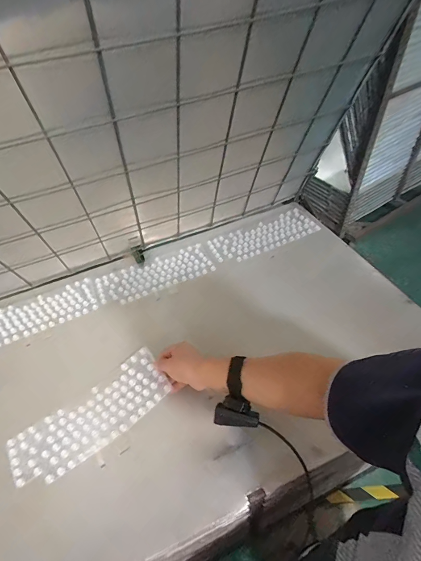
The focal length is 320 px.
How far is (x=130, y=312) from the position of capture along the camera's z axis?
28.81 inches

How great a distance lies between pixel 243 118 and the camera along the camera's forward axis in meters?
0.57

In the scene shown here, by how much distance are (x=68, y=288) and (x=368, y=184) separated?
4.212 feet

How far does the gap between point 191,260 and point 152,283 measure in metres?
0.12

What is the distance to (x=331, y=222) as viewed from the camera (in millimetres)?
1563

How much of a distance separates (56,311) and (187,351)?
1.223 feet

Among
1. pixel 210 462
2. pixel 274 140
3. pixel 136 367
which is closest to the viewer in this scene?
pixel 210 462

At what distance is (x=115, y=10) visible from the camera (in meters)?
0.34

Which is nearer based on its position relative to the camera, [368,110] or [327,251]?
[327,251]

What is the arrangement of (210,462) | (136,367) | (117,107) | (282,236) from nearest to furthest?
(117,107)
(210,462)
(136,367)
(282,236)

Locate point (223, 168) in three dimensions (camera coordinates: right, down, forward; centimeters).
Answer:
(2.8, -23.9, 68.2)

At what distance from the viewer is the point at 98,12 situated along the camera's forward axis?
0.34 m

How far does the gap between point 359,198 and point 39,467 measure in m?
1.51

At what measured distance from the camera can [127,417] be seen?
0.56m

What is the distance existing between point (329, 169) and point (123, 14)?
1.23m

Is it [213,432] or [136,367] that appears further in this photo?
[136,367]

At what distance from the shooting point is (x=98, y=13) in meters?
0.34

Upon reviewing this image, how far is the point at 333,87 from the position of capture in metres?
0.58

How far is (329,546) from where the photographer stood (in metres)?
0.43

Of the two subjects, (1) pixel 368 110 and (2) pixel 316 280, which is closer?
(2) pixel 316 280

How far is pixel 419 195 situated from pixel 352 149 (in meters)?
0.61

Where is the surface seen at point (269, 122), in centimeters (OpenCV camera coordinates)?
(11.0, -29.5, 60.0)

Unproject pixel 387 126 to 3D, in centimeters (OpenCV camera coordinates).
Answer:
(61.6, -53.4, 112.4)
